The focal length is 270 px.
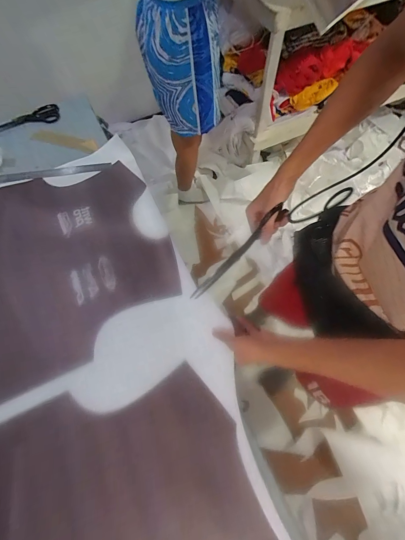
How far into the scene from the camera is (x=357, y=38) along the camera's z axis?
1309mm

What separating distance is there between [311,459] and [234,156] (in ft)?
4.737

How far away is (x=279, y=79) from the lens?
119.2cm

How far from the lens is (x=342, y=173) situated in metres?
1.630

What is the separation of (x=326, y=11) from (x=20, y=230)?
122.8 cm

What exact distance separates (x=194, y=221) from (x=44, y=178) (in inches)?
32.31

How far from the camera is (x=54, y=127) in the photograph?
0.890 m

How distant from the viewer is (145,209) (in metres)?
0.680

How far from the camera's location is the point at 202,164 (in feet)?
5.127

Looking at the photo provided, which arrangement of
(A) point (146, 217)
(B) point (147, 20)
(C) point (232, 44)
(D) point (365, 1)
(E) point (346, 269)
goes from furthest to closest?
(C) point (232, 44) → (D) point (365, 1) → (B) point (147, 20) → (A) point (146, 217) → (E) point (346, 269)

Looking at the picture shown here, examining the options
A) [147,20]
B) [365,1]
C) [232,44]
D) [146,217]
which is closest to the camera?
[146,217]

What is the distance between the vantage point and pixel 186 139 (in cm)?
120.2

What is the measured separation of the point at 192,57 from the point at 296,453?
4.770ft

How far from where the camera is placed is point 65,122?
2.920 ft

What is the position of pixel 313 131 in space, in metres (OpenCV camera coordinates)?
(0.179, -0.225, 0.435)

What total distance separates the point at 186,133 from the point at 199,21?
1.171 ft

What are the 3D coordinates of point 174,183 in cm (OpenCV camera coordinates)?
(-15.6, -49.0, 151.7)

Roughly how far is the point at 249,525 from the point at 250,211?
0.542 meters

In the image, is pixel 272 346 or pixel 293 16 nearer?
pixel 272 346

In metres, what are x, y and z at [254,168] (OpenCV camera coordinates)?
(0.282, -0.557, 1.462)

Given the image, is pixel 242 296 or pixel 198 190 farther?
pixel 198 190

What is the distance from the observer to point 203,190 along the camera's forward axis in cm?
156.4

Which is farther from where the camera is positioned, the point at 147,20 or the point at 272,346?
the point at 147,20
